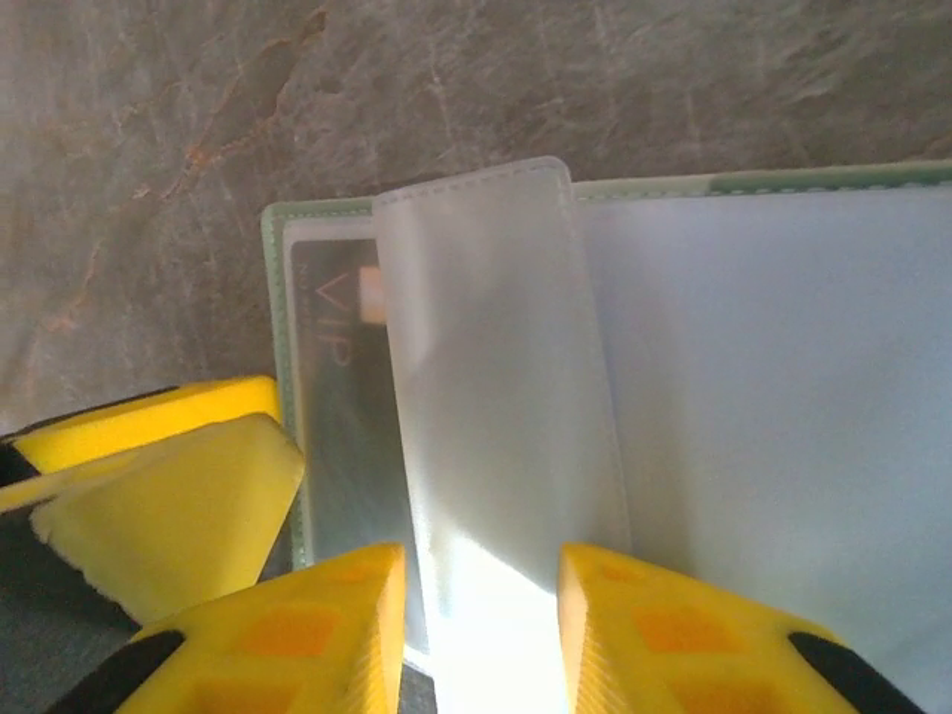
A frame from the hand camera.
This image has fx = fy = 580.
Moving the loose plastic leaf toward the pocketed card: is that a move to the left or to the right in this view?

Left

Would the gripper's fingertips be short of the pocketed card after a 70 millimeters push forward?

No

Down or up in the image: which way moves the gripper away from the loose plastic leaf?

Down

